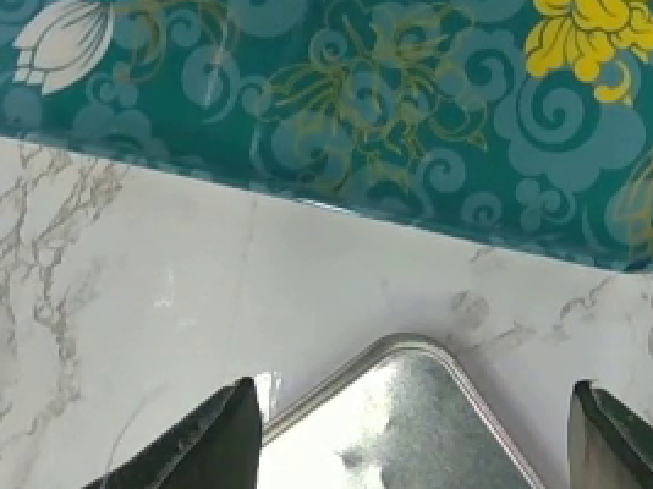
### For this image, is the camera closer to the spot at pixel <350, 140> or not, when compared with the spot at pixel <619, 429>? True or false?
false

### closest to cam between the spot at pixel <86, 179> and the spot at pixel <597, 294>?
spot at pixel <597, 294>

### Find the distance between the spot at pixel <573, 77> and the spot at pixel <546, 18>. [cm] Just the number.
2.2

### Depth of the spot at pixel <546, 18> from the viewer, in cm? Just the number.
31.9

